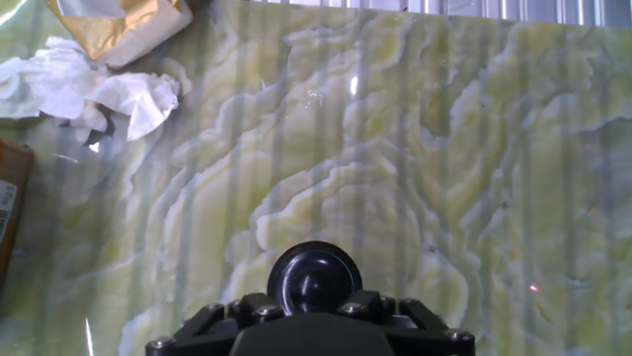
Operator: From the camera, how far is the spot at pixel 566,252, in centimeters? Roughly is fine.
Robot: 42 centimeters.
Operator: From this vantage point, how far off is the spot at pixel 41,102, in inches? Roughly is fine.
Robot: 16 inches.
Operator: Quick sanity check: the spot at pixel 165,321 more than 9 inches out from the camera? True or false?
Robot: True.
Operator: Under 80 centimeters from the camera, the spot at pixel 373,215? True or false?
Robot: True.
